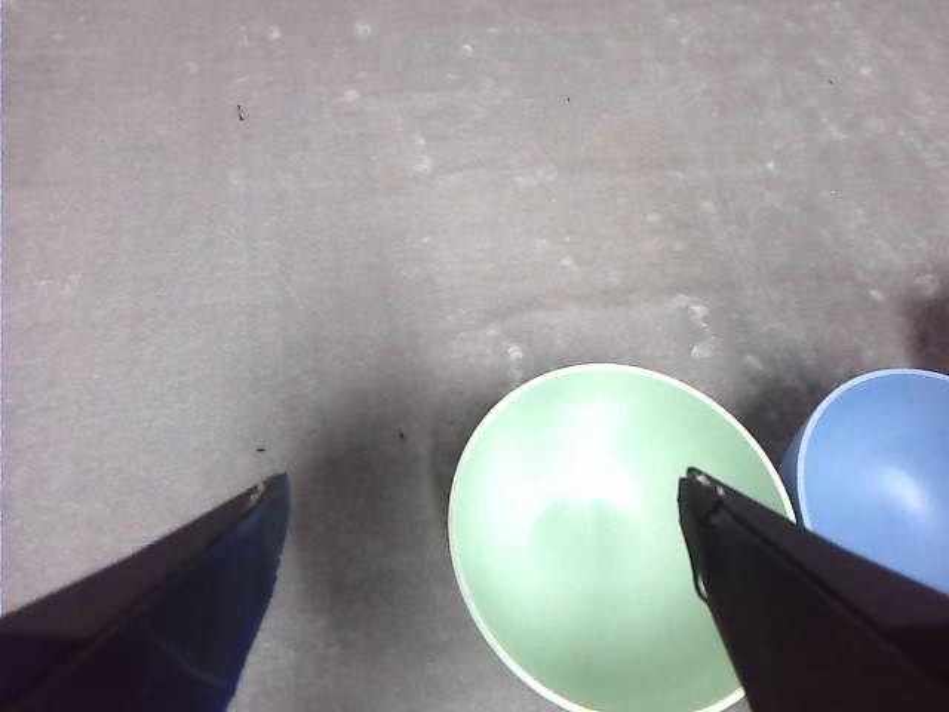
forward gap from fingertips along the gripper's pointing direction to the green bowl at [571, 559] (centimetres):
17.0
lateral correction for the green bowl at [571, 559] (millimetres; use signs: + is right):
43
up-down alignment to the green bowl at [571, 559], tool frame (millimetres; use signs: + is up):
-145
